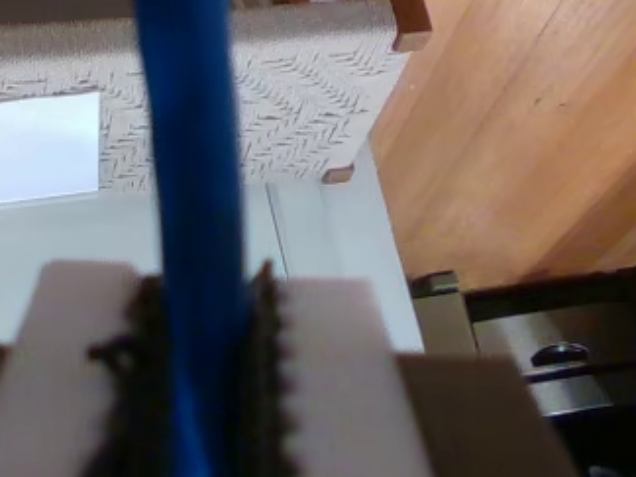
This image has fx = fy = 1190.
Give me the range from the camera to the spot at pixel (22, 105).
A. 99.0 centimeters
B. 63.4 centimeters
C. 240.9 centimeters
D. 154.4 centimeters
D. 154.4 centimeters
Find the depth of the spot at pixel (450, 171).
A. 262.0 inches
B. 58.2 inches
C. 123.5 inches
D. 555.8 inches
C. 123.5 inches
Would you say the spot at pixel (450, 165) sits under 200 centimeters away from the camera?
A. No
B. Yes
A. No
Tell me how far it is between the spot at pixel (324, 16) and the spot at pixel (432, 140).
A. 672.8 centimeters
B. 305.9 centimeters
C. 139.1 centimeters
C. 139.1 centimeters
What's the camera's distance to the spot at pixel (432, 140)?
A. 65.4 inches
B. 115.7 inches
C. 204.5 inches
B. 115.7 inches
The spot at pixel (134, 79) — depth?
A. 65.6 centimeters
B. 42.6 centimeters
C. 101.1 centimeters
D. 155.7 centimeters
D. 155.7 centimeters
